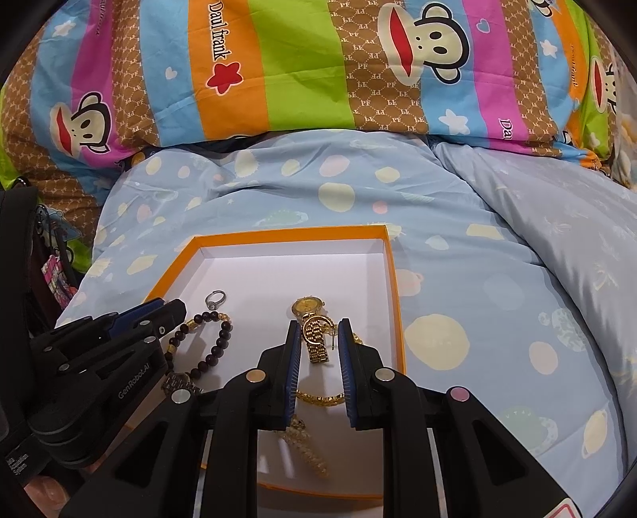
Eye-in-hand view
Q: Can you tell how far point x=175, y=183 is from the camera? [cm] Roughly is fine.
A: I'd estimate 43 cm.
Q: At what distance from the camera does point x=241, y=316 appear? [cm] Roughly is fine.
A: Roughly 19 cm from the viewpoint.
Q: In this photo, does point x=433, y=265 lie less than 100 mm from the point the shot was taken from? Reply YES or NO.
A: NO
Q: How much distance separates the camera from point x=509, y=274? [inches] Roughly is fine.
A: 7 in, roughly.
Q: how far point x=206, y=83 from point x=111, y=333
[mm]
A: About 442 mm.
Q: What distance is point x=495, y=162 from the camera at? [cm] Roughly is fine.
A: 32 cm, roughly.
